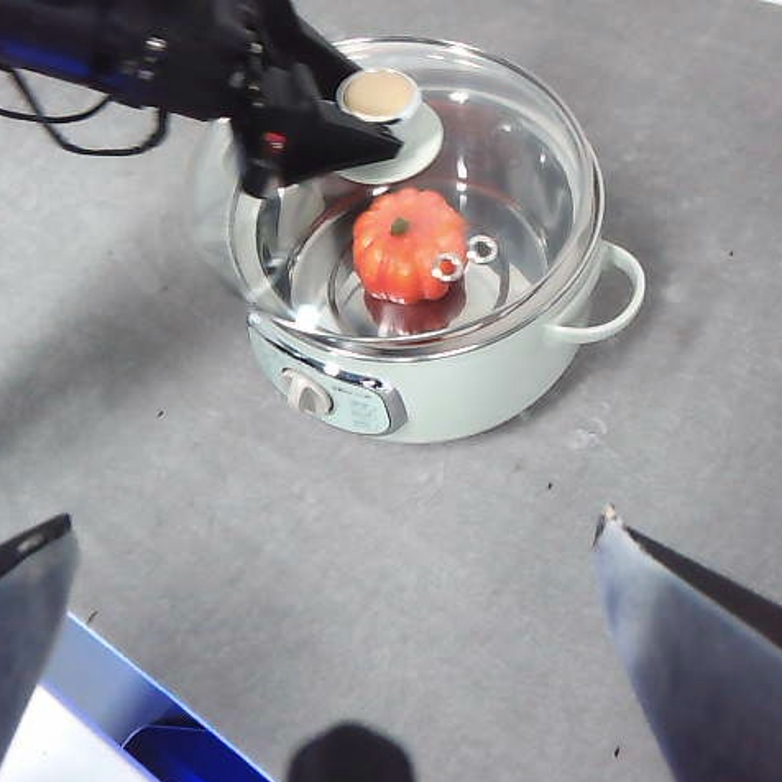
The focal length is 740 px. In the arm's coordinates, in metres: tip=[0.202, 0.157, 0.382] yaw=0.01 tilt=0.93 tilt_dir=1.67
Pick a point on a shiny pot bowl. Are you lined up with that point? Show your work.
Shiny pot bowl: at (429, 370)
Spot straight below the gripper: (405, 754)
Gap right in the image ≈ 0.027 m
Gap up in the image ≈ 0.184 m
Image right, in the arm's axes = (cos(yaw), sin(yaw)) = (cos(0.01), sin(0.01)) = (1.000, 0.010)
Image up, in the arm's axes = (-sin(yaw), cos(yaw)) = (-0.010, 1.000)
Move = gap right × image right + gap up × image up = 0.027 × (1.000, 0.010) + 0.184 × (-0.010, 1.000) = (0.025, 0.184) m
New position = tip + move = (0.202, 0.157) + (0.025, 0.184) = (0.227, 0.341) m
Distance to move = √(0.025² + 0.184²) = 0.186 m
Lined up (within 0.02 m)? 0.186 ≥ 0.02, so no
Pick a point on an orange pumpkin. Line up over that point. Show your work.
Orange pumpkin: at (411, 225)
Spot straight below the gripper: (405, 754)
Gap right in the image ≈ 0.021 m
Gap up in the image ≈ 0.294 m
Image right, in the arm's axes = (cos(yaw), sin(yaw)) = (cos(0.01), sin(0.01)) = (1.000, 0.010)
Image up, in the arm's axes = (-sin(yaw), cos(yaw)) = (-0.010, 1.000)
Move = gap right × image right + gap up × image up = 0.021 × (1.000, 0.010) + 0.294 × (-0.010, 1.000) = (0.018, 0.294) m
New position = tip + move = (0.202, 0.157) + (0.018, 0.294) = (0.220, 0.451) m
Distance to move = √(0.018² + 0.294²) = 0.295 m
Lined up before the move (within 0.02 m)? 0.295 ≥ 0.02, so no
